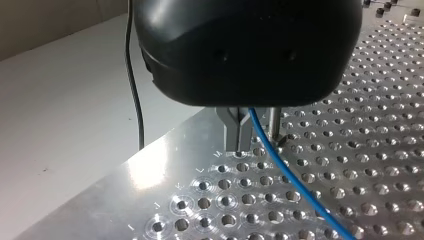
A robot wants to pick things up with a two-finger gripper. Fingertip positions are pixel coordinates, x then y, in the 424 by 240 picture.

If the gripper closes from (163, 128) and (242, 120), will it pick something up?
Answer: No

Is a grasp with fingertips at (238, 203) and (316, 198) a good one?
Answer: No

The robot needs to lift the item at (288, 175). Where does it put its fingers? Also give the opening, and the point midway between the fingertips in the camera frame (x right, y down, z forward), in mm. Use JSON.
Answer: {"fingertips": [[241, 145], [297, 169]], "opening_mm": 40, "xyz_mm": [33, 17, 192]}

